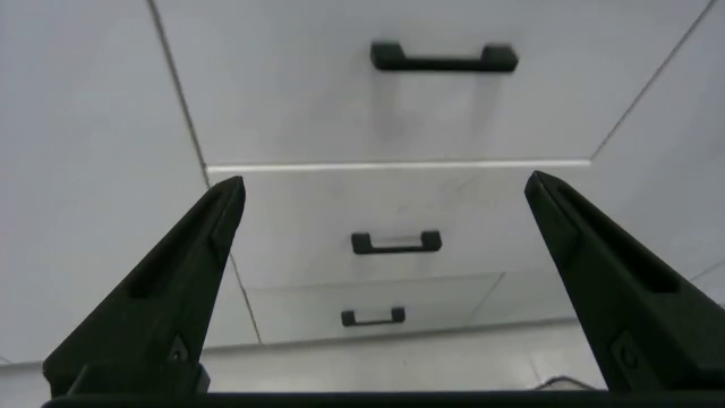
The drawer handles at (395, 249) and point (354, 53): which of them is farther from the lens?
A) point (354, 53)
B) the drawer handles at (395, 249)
B
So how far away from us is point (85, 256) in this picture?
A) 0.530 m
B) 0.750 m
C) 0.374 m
C
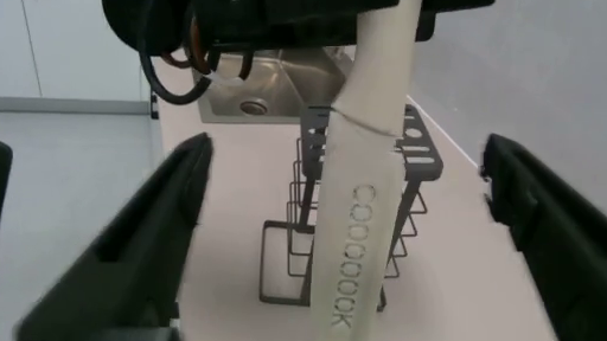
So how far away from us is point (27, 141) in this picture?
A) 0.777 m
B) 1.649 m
B
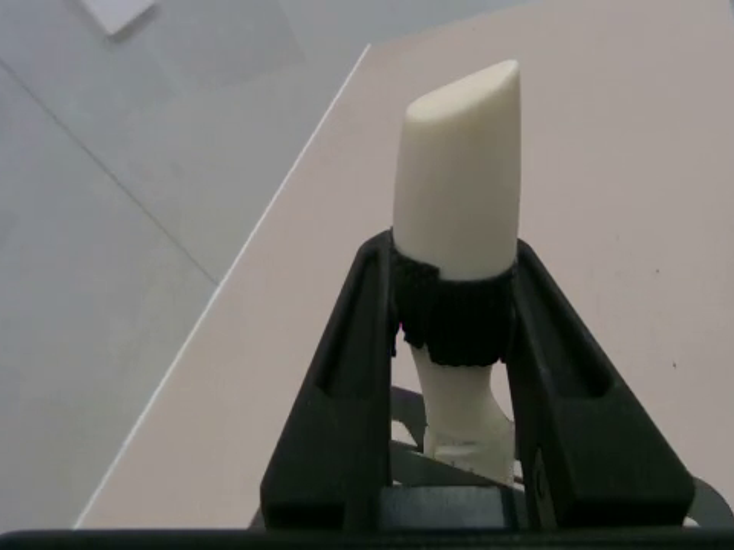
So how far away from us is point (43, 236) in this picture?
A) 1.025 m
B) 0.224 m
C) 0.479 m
C
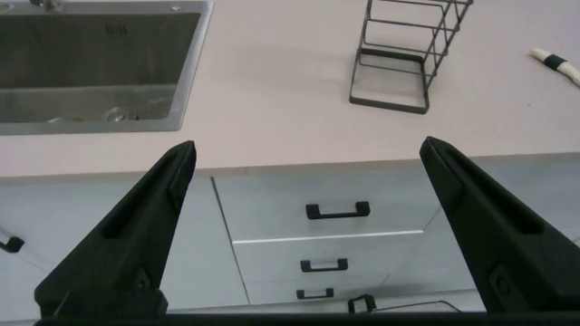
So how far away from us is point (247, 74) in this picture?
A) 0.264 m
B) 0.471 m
B
